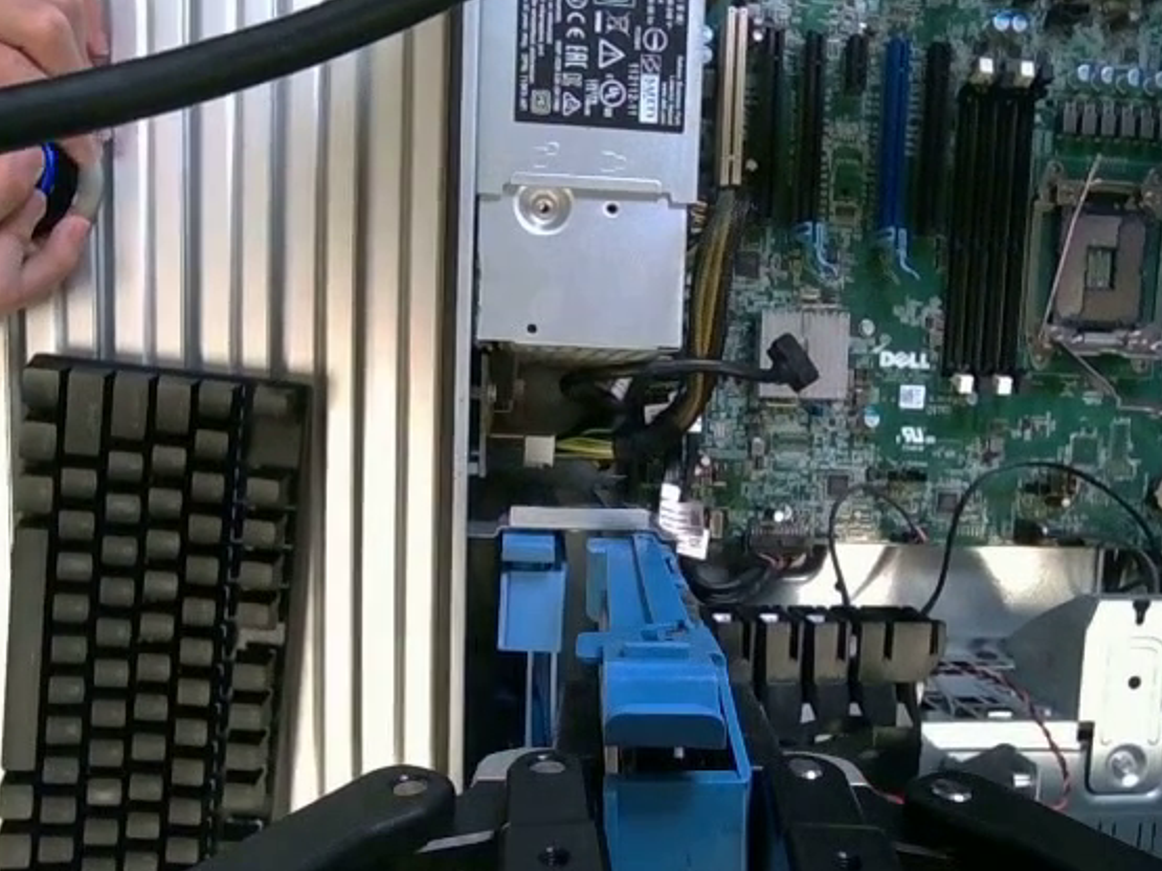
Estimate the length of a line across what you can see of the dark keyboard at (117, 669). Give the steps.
True span: about 12.1 cm
Edges: (9, 660), (280, 684)
Span in pixels = sqrt((280 - 9)^2 + (684 - 660)^2) = 272 px
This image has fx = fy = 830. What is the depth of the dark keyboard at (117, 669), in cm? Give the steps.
Depth = focal length * true span / span in pixels = 830 * 12.1 / 272 = 36.9 cm
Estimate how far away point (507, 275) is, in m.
0.246
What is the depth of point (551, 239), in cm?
24.7
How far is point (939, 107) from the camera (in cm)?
39.8
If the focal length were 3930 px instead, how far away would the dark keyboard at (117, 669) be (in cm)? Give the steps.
Depth = focal length * true span / span in pixels = 3930 * 12.1 / 272 = 174.8 cm
